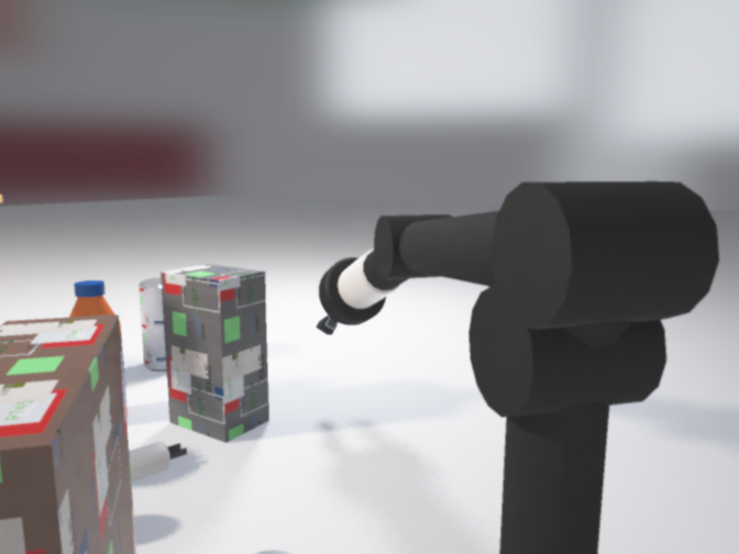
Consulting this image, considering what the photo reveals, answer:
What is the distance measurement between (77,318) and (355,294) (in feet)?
1.06

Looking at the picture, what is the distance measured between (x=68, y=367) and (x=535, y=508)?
20.6cm

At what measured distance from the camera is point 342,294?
62.6 cm

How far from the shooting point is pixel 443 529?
17.82 inches

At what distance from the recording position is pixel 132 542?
0.34 meters

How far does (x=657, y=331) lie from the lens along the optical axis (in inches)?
9.59

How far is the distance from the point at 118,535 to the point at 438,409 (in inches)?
17.51

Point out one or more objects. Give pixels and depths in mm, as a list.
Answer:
- box [216, 348]: 576 mm
- plug [153, 458]: 518 mm

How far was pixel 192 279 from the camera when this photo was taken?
0.58m

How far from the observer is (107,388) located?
27.4 centimetres

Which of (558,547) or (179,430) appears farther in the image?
(179,430)

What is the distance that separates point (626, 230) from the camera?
20.8cm

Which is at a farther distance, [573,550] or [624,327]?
[573,550]

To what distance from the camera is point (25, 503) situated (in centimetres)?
17.0

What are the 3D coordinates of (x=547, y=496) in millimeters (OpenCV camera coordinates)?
(76, 94, 254)

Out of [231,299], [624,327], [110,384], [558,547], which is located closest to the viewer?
[624,327]

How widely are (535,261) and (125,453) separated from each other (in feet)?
0.82

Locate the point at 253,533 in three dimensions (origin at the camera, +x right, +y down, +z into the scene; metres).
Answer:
(-0.088, 0.195, 0.443)
